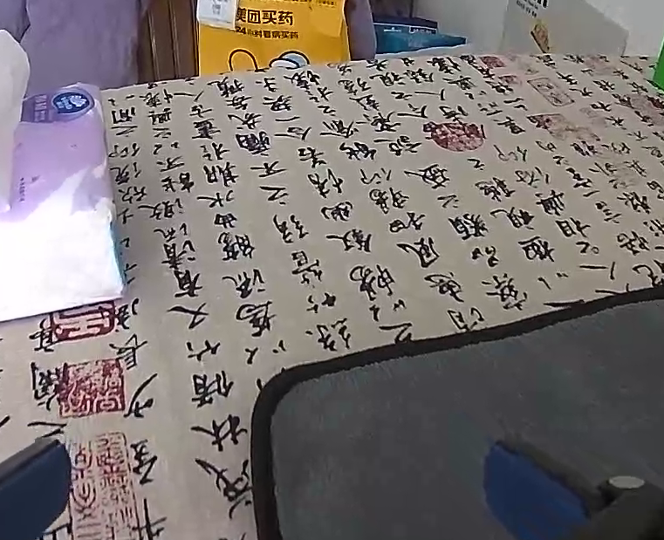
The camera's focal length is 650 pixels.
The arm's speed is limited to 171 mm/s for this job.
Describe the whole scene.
A table is covered with a beige cloth printed with black Chinese calligraphy and red seal marks. A grey mat with a black edge lies at the lower right, and a purple and white tissue pack sits at the left. Behind the table are a yellow bag with Chinese writing and some other items.
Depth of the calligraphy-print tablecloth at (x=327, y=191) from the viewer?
About 16.0 inches.
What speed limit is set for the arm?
171 mm/s
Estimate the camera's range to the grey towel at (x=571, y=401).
About 11.2 inches.
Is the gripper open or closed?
The gripper is open, with its two fingers wide apart.
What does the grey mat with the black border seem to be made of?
It seems to be made of soft fabric.
